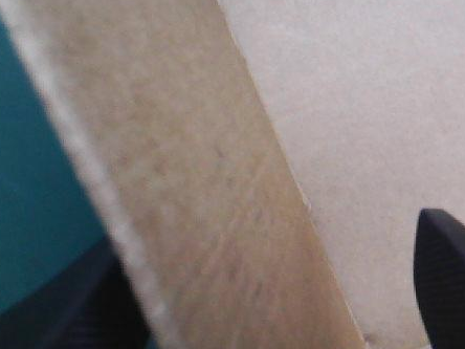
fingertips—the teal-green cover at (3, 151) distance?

Around 106mm.

